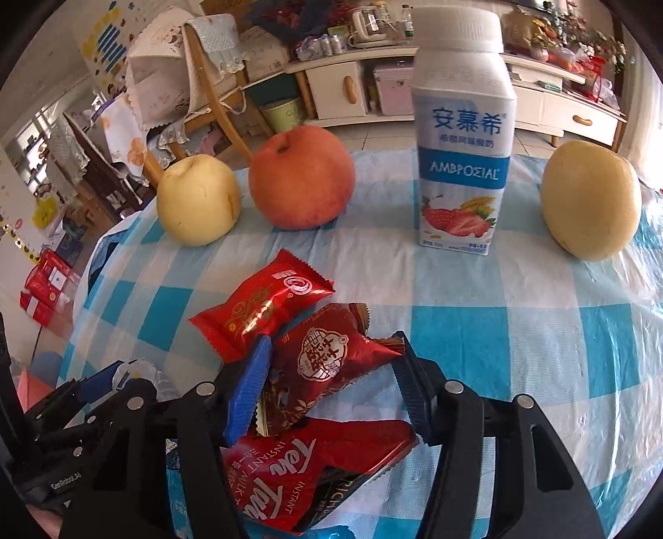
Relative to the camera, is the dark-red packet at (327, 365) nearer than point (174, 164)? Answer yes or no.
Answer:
Yes.
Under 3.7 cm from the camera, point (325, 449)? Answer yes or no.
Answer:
No.
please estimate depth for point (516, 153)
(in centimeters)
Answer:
The camera is 82.0 cm from point (516, 153).
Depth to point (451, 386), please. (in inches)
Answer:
I'd say 2.9 in.
